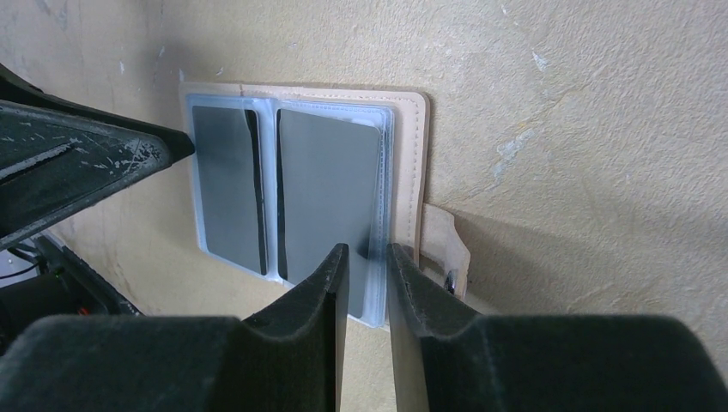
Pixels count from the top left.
Compute the depth of the surface at (x=683, y=21) in camera coordinates. (Unit: mm) A rough figure will do. ~89 mm
Depth of the surface at (x=482, y=258) from the viewer? (Unit: mm) A rough figure will do. ~137 mm
Estimate how far from the lens the surface at (x=304, y=298) is. (Unit: mm) A rough figure will do. ~89 mm
How far is the surface at (x=506, y=131) to the surface at (x=533, y=45)? (Unit: mm) A rough figure will do. ~26 mm
